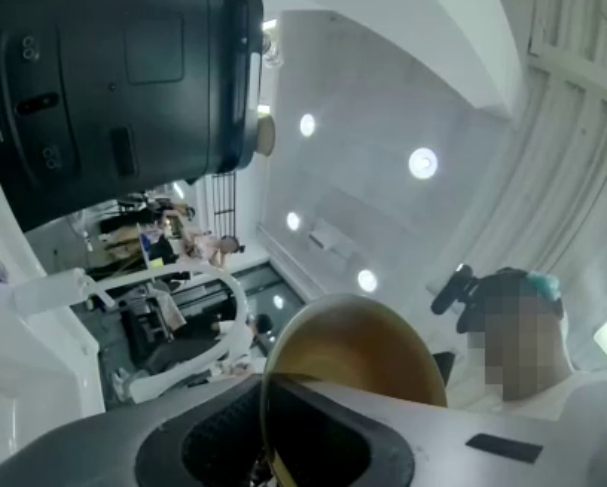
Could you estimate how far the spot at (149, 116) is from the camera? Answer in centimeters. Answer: roughly 39.4cm
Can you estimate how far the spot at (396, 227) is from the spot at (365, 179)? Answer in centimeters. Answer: roughly 100.1cm
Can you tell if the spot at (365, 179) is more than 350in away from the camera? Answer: no
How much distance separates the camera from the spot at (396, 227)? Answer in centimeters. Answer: roughly 371.4cm
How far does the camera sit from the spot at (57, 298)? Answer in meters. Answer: roughly 0.213m
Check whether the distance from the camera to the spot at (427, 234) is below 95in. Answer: no
